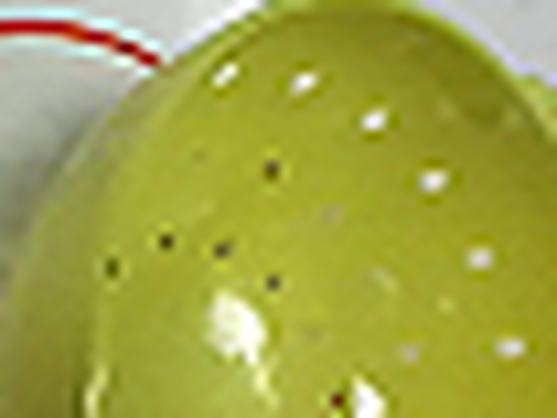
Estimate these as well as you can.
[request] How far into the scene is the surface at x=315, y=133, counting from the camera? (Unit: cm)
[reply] 16.3 cm
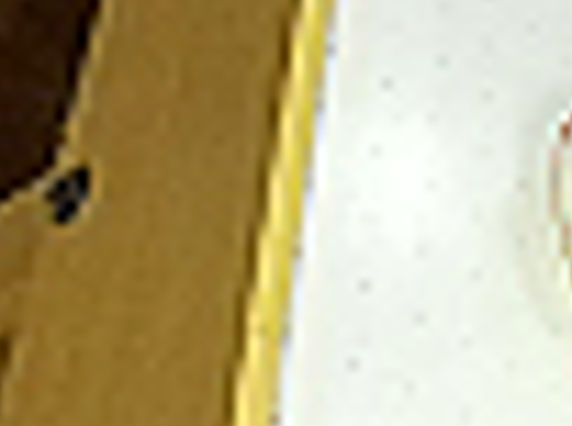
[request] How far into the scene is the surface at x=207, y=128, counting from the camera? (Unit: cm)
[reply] 32.2 cm
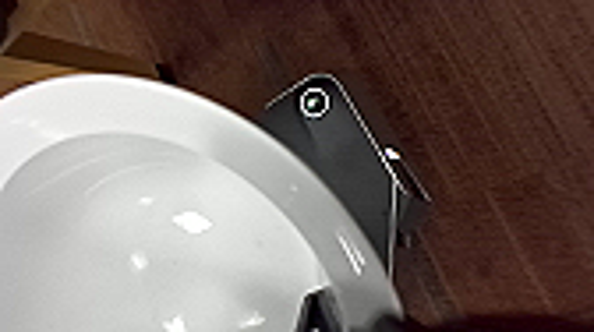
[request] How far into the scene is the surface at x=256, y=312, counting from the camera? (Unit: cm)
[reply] 16.3 cm
